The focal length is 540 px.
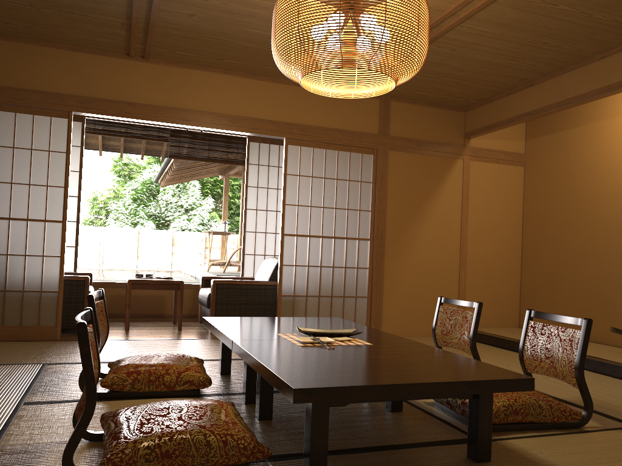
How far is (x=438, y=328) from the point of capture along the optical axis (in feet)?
12.8

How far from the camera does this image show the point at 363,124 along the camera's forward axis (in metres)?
5.50

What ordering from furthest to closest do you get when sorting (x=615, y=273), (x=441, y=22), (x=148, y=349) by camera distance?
(x=615, y=273) > (x=148, y=349) > (x=441, y=22)

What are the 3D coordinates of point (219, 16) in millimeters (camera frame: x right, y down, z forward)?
(-661, -1643, 3893)

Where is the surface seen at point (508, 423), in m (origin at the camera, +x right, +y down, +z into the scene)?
(0.95, 0.87, 2.60)

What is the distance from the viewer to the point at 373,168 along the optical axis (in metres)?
5.56

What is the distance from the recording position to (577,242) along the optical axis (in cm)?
542

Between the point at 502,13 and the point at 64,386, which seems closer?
the point at 64,386

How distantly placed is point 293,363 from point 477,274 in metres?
4.22

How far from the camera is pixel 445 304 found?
581 cm

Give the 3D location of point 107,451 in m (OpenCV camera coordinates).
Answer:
(-0.68, 0.70, 1.81)

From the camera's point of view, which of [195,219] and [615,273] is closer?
[615,273]

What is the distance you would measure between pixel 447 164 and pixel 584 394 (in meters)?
3.55

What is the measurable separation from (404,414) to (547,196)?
3.94 meters

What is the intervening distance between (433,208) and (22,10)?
4.10 meters

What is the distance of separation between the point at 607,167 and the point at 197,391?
436cm

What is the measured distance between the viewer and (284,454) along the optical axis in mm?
2148

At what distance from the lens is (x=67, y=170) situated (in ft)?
15.0

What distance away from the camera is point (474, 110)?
576 cm

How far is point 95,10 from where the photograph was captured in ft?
12.7

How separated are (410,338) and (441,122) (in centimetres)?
233

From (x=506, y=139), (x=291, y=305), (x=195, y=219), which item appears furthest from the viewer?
(x=195, y=219)

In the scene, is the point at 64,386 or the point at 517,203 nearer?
the point at 64,386
